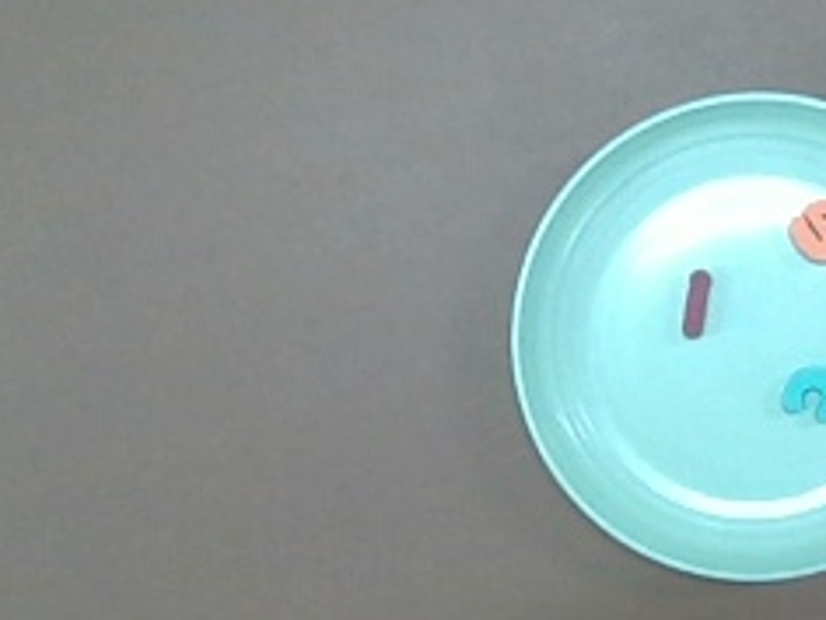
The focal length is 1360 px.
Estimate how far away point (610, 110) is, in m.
0.565
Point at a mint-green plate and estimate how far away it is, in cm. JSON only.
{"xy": [708, 450], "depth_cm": 57.2}
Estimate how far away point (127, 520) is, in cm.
59.4
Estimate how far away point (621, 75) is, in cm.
56.3
